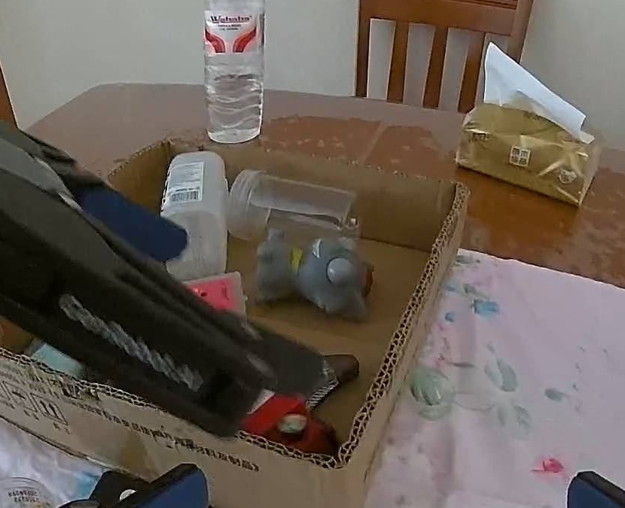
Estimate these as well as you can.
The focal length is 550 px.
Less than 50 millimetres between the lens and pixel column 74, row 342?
No.

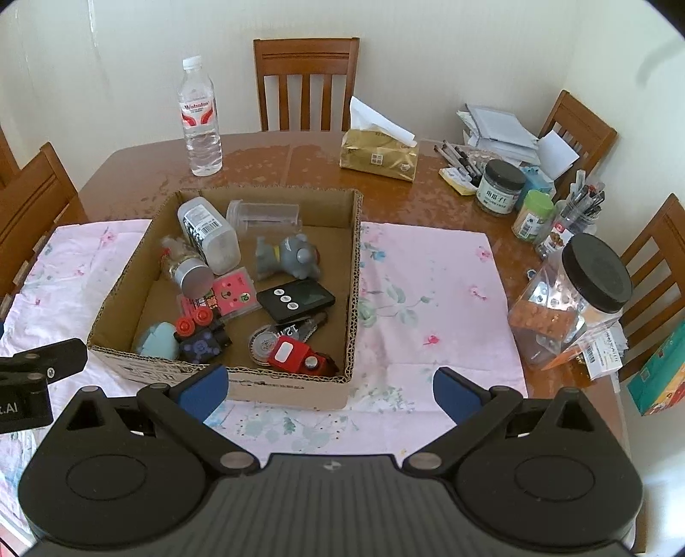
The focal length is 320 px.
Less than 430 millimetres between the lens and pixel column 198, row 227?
Yes.

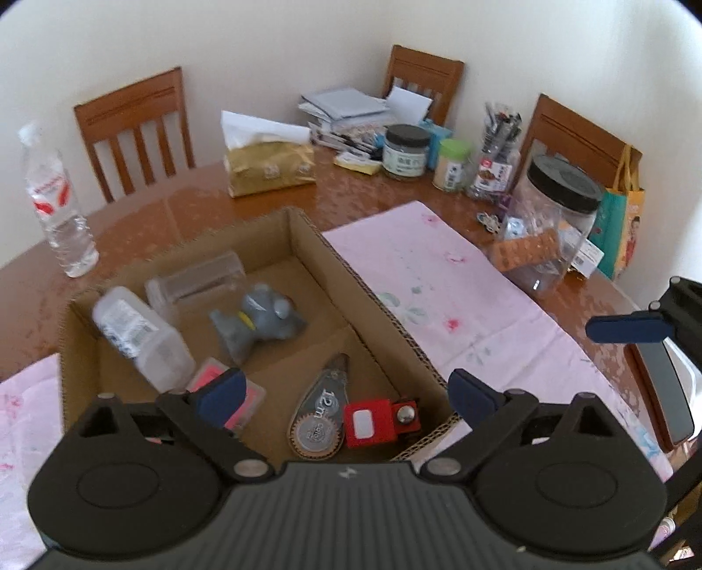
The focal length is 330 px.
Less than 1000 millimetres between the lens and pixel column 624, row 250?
Yes.

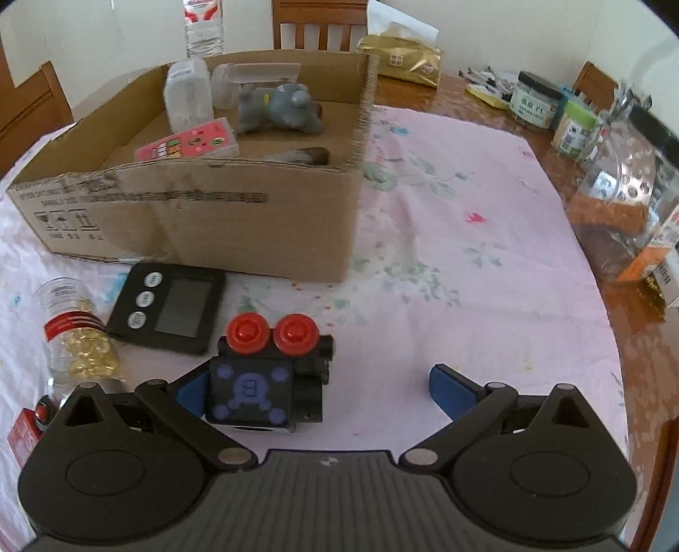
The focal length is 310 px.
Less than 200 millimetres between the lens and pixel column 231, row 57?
No.

